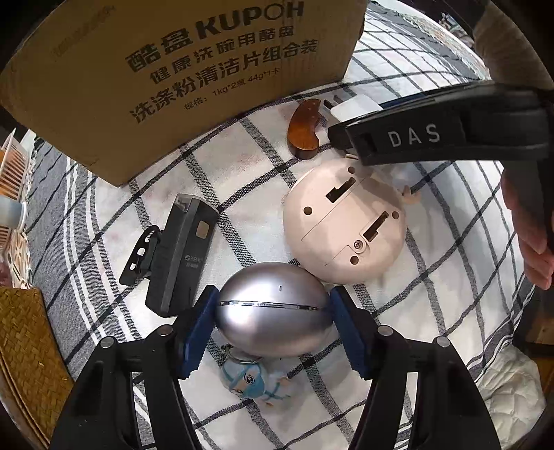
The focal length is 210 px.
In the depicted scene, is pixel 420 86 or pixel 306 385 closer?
pixel 306 385

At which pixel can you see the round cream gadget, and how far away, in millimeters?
(345, 222), 100 millimeters

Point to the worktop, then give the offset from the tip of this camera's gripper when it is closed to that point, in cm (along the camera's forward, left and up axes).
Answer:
(433, 270), offset (-0.4, -11.9, 0.8)

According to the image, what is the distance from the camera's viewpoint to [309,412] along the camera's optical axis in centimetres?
10.9

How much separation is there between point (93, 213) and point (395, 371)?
23.3cm

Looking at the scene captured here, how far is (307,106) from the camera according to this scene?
0.14 metres

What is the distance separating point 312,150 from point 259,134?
4.4cm

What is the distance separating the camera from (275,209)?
0.450 ft

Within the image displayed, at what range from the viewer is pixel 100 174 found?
0.372 ft

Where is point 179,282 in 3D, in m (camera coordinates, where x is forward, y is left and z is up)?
(0.108, 0.053, -0.026)

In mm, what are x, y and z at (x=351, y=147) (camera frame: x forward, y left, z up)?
(129, -52, 60)

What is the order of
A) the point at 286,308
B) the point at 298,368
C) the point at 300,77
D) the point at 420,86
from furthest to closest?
the point at 420,86
the point at 300,77
the point at 298,368
the point at 286,308

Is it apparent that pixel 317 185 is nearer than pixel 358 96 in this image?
Yes

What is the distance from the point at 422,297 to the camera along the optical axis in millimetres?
123

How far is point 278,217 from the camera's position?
0.446 feet

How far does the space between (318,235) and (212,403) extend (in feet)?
0.45

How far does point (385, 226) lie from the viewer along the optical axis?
98 mm

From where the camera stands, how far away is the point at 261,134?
14.9 centimetres

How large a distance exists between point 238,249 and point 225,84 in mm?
110

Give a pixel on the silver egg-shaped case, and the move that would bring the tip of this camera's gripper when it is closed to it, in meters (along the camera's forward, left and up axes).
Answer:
(274, 308), offset (-0.035, 0.000, 0.000)

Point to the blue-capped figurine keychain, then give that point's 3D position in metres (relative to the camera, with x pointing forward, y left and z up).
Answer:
[255,381], at (0.096, 0.011, -0.079)
